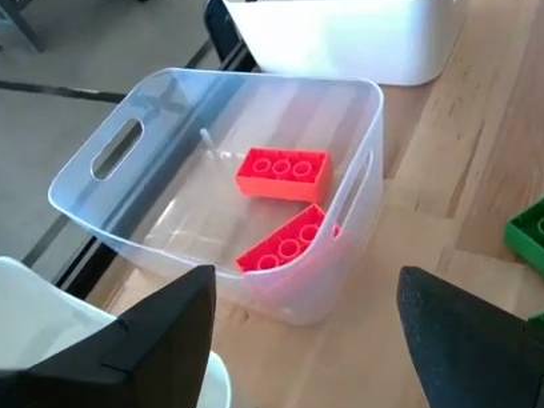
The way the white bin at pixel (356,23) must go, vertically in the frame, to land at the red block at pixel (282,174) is down.
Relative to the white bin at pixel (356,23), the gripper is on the left.
